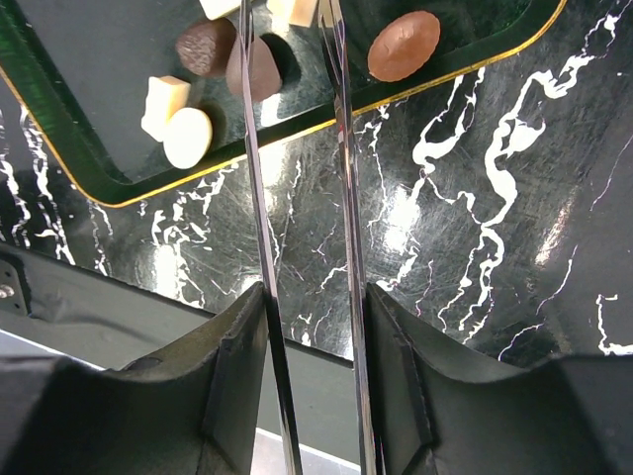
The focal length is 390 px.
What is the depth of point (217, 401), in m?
0.075
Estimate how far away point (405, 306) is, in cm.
28.0
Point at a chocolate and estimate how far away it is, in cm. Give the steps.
Location: (406, 45)
Edges: (385, 27), (422, 65)
Size in pixels = √((422 - 385)² + (65 - 27)²) = 53 px
Physical size ≈ 2.5 cm
Distance from the camera = focal length · physical size / size in pixels = 390 · 2.5 / 53 = 18.4 cm
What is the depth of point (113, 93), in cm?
25.6
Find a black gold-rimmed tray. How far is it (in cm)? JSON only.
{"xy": [80, 58], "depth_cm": 25.1}
